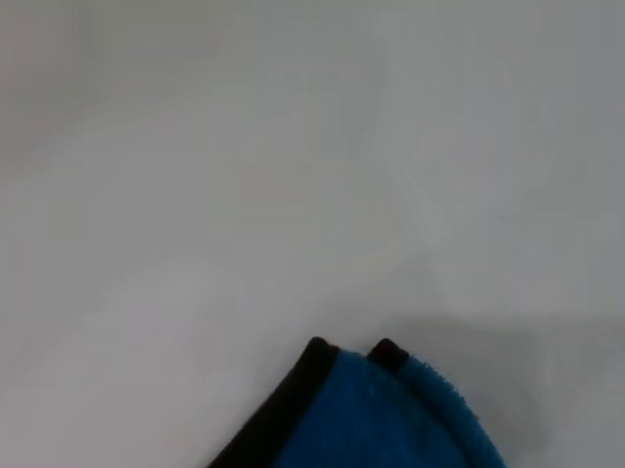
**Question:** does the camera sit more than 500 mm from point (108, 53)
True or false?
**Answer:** False

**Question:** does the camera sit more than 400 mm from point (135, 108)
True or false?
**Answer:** False

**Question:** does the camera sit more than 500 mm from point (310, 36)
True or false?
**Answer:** False

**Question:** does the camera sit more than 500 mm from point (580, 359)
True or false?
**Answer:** False

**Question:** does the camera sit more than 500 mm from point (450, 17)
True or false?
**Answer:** False

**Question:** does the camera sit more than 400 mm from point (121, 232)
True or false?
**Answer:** False

